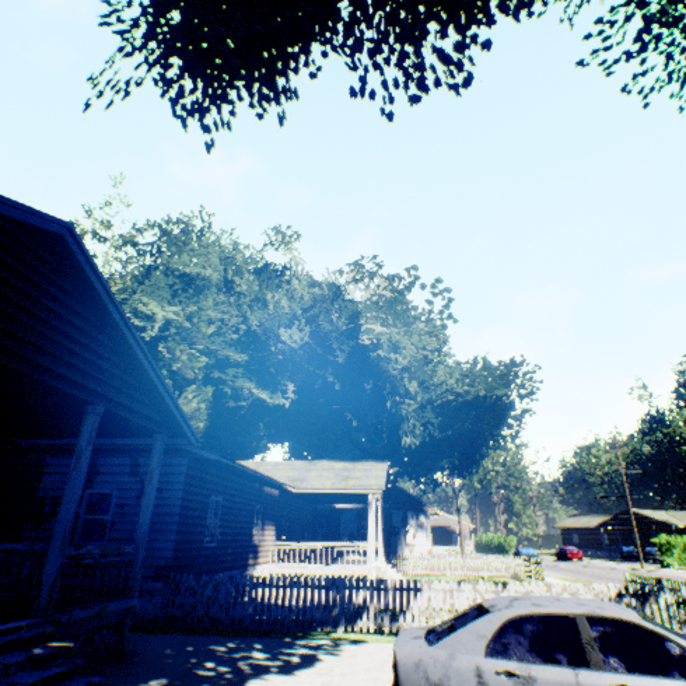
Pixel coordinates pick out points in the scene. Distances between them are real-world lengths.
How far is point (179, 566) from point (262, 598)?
285 cm

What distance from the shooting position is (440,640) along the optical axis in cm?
512

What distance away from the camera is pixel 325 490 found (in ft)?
73.4

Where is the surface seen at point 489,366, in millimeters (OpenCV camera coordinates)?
(9449, 1504, 28523)

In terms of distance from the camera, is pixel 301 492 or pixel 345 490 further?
pixel 301 492

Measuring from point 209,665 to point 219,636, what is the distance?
2.82 metres

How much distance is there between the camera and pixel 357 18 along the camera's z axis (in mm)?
9931

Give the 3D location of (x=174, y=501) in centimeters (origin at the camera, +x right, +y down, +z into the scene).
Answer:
(-503, 476, 1365)

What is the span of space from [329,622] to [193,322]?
76.0ft

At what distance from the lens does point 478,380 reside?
3134 centimetres

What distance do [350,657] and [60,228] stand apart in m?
9.77

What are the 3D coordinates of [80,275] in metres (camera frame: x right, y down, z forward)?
(-4.47, -1.16, 7.81)

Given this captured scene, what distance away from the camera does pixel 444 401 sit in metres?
31.2

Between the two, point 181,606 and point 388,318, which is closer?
point 181,606

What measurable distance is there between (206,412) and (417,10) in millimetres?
24717

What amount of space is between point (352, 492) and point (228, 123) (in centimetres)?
1770

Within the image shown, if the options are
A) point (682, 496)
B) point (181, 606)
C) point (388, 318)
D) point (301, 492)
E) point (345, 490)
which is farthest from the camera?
point (682, 496)

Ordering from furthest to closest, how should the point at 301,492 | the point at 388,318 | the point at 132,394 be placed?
the point at 388,318, the point at 301,492, the point at 132,394

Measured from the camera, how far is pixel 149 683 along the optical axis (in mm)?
7679

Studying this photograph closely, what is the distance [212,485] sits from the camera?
15771 millimetres

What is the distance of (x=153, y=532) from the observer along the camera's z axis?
1337cm

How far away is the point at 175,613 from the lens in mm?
13299

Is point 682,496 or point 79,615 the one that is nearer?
point 79,615
